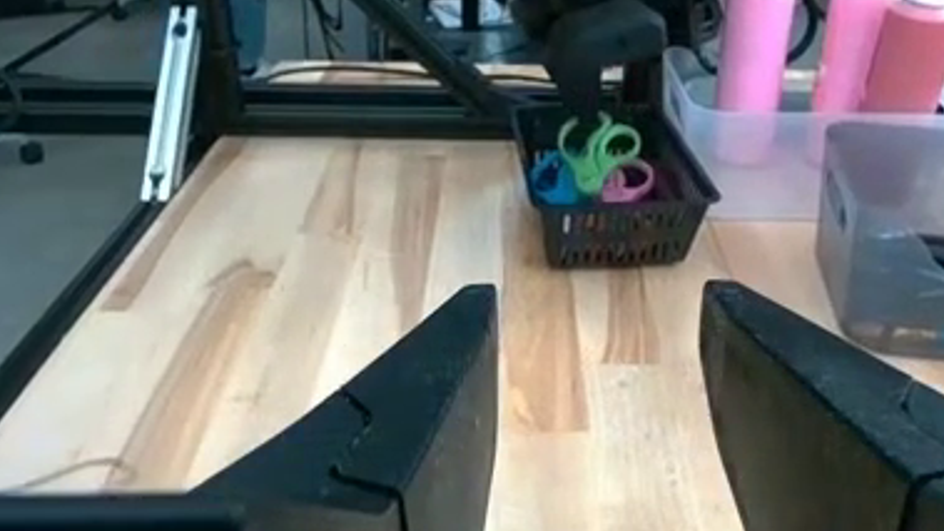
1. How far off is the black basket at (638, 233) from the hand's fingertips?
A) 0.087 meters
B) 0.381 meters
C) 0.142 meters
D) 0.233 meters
B) 0.381 meters
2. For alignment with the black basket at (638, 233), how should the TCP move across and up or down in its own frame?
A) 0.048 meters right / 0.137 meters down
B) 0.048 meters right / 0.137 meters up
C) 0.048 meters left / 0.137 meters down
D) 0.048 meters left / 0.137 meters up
A) 0.048 meters right / 0.137 meters down
